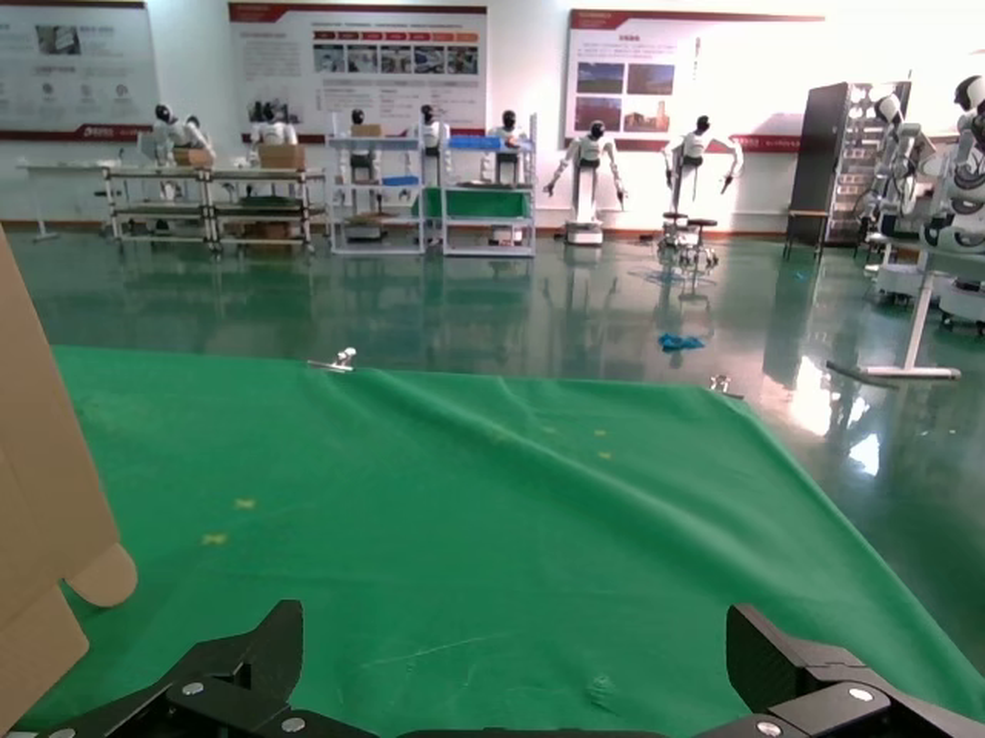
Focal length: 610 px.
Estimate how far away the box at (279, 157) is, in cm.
485.2
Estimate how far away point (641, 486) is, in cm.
57.9
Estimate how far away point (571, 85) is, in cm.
524.5
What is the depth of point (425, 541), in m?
0.486
